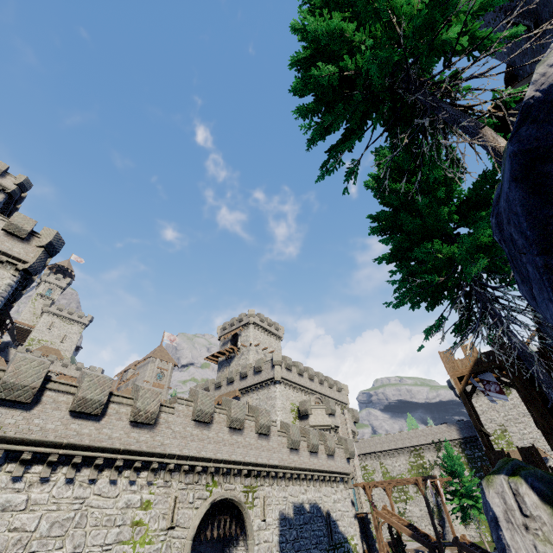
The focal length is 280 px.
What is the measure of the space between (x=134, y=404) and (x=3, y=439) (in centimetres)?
532

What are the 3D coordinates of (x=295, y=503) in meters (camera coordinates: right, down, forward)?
(1.56, 18.23, 22.22)

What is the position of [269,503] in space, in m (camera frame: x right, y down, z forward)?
(-0.54, 16.61, 20.25)

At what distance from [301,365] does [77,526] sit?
112 feet

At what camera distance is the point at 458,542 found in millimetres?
26453

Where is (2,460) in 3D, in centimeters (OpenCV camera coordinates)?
(-1129, 759, 1138)

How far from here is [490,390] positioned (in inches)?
893

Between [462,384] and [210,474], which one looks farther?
[462,384]

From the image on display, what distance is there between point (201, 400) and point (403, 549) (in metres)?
33.3

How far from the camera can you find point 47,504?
11797 mm

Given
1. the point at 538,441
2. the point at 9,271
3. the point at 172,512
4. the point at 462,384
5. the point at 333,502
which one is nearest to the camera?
the point at 172,512

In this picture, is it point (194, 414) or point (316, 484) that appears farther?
point (316, 484)

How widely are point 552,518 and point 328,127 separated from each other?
9768mm

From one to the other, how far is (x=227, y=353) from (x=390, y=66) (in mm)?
56853

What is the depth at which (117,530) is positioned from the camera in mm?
13141

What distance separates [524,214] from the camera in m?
2.76

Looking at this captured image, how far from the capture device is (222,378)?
46.2 metres

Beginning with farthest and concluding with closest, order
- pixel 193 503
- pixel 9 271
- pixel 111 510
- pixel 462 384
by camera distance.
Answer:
pixel 462 384, pixel 9 271, pixel 193 503, pixel 111 510

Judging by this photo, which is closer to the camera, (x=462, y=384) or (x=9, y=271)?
(x=9, y=271)

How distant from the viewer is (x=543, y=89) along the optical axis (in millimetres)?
2357

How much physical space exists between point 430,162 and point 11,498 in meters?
19.3

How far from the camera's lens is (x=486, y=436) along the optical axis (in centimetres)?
2325

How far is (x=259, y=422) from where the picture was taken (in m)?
21.8
